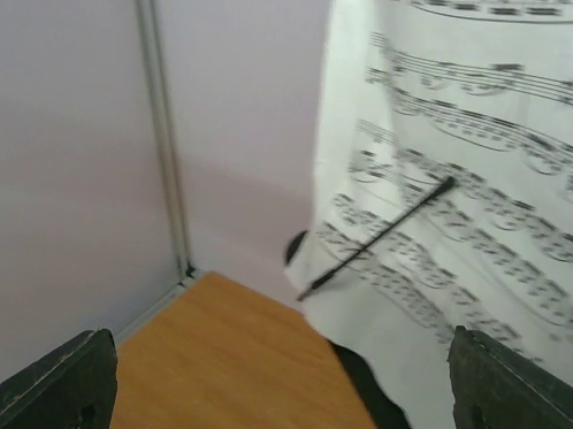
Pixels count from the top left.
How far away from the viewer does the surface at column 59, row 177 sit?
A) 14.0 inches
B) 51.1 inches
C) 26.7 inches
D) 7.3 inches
C
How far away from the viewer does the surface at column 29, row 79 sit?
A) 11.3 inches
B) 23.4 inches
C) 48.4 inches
B
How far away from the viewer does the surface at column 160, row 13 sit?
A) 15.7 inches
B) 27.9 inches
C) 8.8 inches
B
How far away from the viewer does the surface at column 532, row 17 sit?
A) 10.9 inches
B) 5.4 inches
B
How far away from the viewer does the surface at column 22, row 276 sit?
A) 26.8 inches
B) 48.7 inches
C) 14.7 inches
A
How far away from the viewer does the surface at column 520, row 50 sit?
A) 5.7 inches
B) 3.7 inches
A
